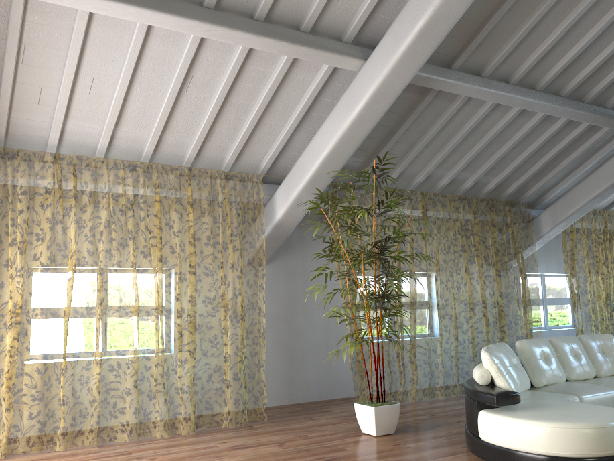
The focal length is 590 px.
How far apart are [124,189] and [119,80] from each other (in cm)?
1466

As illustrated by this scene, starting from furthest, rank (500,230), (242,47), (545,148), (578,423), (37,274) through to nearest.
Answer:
(500,230) → (37,274) → (545,148) → (242,47) → (578,423)

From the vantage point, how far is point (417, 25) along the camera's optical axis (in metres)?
4.56

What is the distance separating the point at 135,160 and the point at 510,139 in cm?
445

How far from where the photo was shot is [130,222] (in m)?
12.2

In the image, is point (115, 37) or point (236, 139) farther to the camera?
point (236, 139)

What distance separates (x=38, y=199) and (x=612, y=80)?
10.9 metres

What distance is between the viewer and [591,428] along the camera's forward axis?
3757 millimetres

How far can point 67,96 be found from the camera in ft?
16.0

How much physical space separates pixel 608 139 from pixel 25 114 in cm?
705

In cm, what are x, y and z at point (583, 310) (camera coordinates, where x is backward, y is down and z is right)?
(-1420, 191, 659)

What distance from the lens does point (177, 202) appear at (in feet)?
39.7

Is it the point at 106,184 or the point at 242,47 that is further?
the point at 106,184

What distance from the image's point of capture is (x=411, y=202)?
35.6 feet

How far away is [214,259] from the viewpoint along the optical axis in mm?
11782

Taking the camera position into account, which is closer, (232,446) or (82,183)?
(232,446)

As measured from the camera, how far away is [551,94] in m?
6.59

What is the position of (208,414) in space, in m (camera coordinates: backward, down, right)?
(-11.04, 3.41, -1.83)

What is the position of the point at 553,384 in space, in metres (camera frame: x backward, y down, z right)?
(-5.36, 1.39, 2.22)

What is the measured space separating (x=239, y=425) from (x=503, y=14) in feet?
25.5

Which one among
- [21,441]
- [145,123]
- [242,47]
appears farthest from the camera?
[21,441]

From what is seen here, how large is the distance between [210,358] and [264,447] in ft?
21.6

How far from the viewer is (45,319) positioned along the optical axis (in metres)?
11.0
